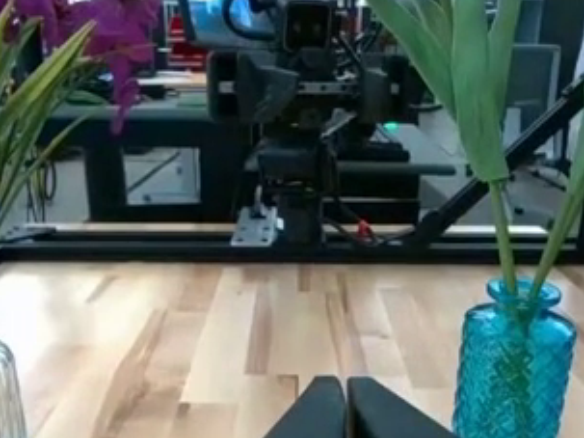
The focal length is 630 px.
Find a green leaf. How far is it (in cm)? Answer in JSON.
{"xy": [430, 56], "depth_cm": 26.3}
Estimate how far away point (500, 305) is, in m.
0.311
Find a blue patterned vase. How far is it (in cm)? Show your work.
Pixel: (517, 354)
Edge pixels: (459, 375), (564, 392)
Size in pixels = sqrt((564 - 459)**2 + (392 - 375)**2) = 106 px
True size ~ 5.3 cm
Distance from the camera = focal length * true size / size in pixels = 630 * 5.3 / 106 = 31.5 cm
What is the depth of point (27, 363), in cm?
51.6
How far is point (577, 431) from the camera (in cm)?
42.6
